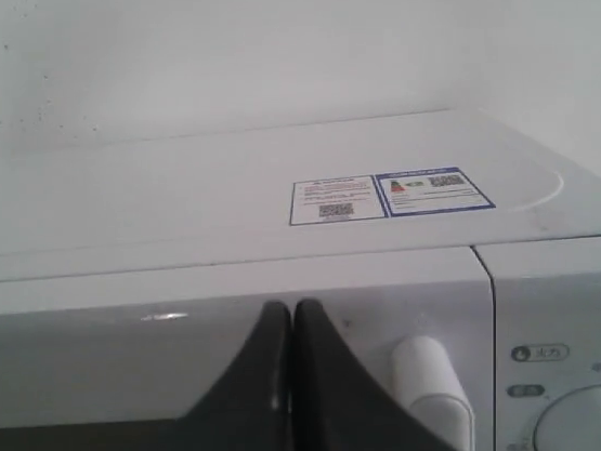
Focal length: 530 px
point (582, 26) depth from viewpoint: 431 millimeters
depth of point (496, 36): 436 millimeters
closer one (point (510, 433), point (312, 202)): Point (510, 433)
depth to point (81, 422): 216 millimeters
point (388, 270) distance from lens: 198 millimeters
